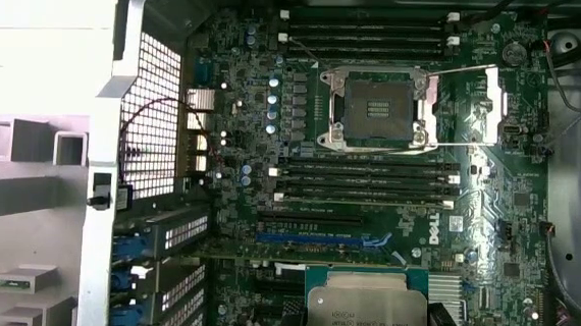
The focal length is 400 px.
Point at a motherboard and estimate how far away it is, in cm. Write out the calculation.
Location: (362, 138)
Edges: (196, 182), (546, 190)
Size in pixels = √((546 − 196)² + (190 − 182)²) = 350 px
True size ≈ 29.4 cm
Depth = focal length × true size ÷ size in pixels = 400 × 29.4 ÷ 350 = 33.6 cm
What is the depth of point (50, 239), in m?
0.380
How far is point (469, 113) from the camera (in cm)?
34.0
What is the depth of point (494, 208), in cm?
33.4
